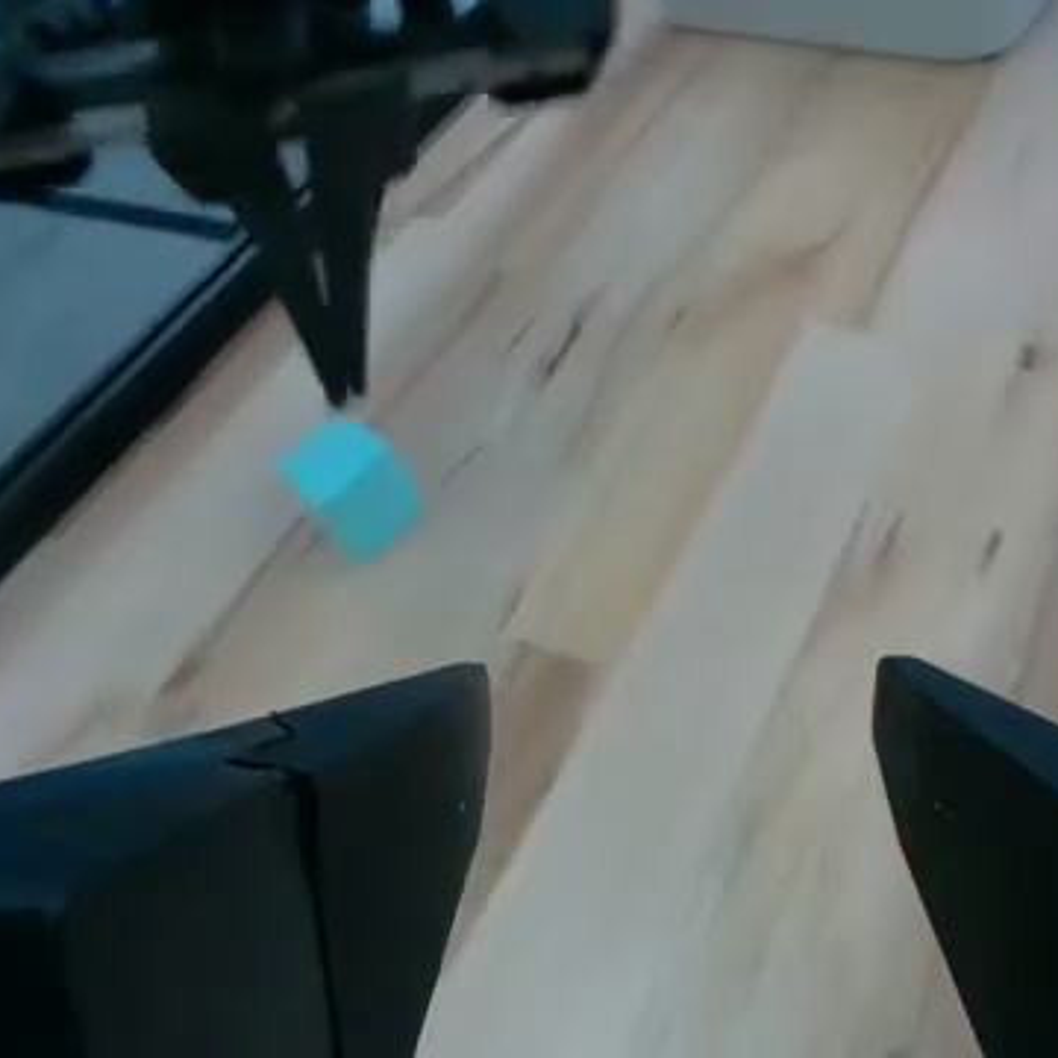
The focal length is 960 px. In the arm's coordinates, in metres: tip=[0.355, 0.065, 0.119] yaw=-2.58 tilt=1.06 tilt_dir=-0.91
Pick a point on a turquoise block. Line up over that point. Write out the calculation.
Turquoise block: at (342, 468)
Going straight down, the gripper lands at: (752, 1004)
Gap right in the image ≈ -0.107 m
Gap up in the image ≈ 0.150 m
Image right, in the arm's axes = (cos(yaw), sin(yaw)) = (cos(-2.58), sin(-2.58)) = (-0.846, -0.533)
Image up, in the arm's axes = (-sin(yaw), cos(yaw)) = (0.533, -0.846)
Move = gap right * image right + gap up * image up = -0.107 * (-0.846, -0.533) + 0.150 * (0.533, -0.846) = (0.170, -0.070) m
New position = tip + move = (0.355, 0.065) + (0.170, -0.070) = (0.525, -0.005) m
Distance to move = sqrt(0.170^2 + (-0.070)^2) = 0.184 m
Lined up already (within 0.02 m)? 0.184 >= 0.02, so no
